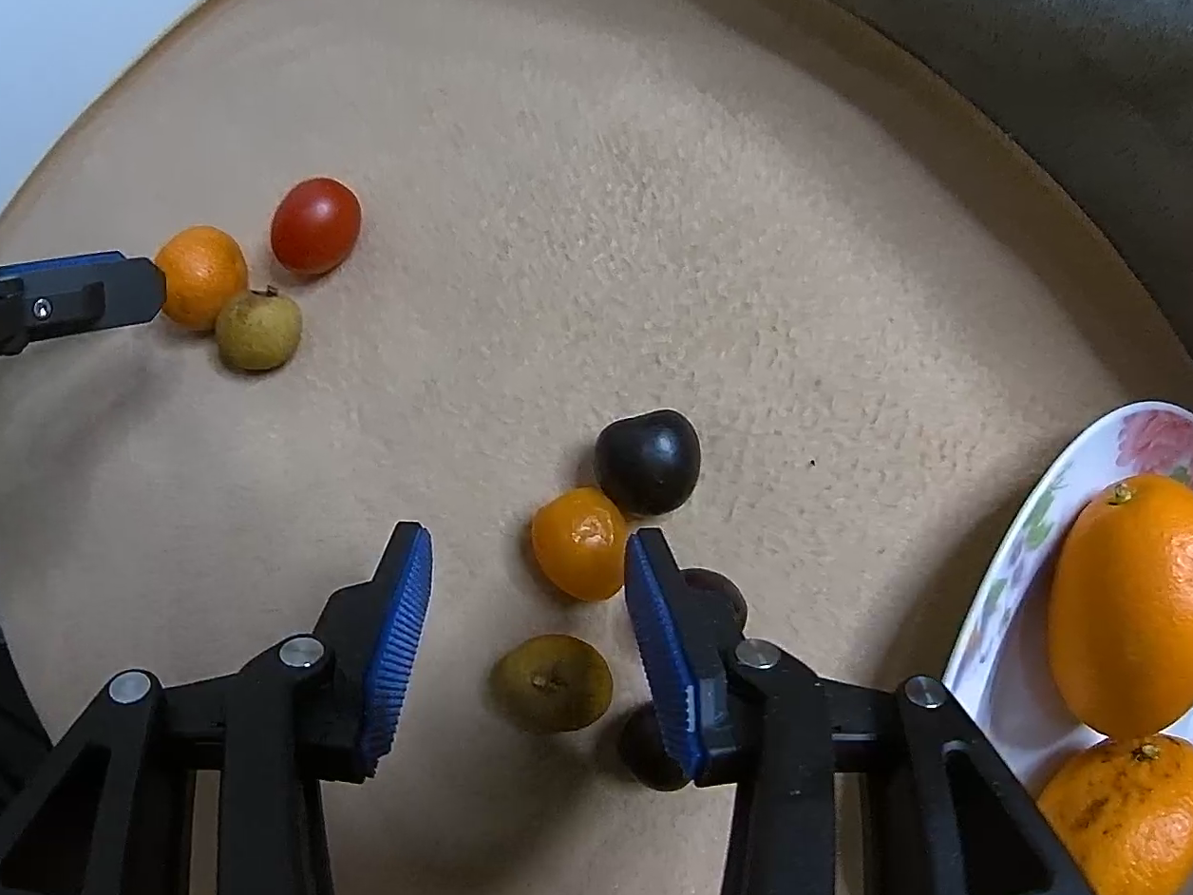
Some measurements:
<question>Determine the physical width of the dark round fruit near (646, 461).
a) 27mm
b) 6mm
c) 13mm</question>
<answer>a) 27mm</answer>
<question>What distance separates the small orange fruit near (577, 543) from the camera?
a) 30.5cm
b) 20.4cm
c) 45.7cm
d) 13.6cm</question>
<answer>d) 13.6cm</answer>
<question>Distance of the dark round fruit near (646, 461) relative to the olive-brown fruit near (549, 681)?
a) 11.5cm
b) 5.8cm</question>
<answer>b) 5.8cm</answer>
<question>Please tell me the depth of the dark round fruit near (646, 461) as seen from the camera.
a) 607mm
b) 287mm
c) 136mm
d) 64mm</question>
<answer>c) 136mm</answer>
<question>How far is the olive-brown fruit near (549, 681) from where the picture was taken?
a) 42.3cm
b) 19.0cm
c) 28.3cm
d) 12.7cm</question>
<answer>d) 12.7cm</answer>
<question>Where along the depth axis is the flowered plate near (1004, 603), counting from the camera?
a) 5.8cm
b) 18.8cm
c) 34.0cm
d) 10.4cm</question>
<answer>d) 10.4cm</answer>
